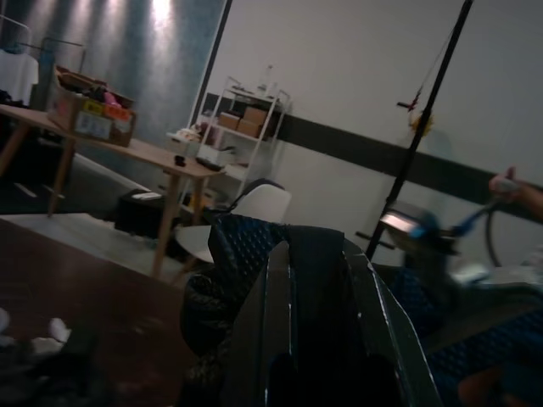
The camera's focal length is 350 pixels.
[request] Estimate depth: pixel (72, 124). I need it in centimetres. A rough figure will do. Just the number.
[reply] 150
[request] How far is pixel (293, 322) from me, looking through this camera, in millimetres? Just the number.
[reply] 69
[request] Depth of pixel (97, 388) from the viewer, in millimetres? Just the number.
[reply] 248
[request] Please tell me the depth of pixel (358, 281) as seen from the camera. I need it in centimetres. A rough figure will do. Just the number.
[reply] 8
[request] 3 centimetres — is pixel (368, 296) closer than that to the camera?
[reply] no
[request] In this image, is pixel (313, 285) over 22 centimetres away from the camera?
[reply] no
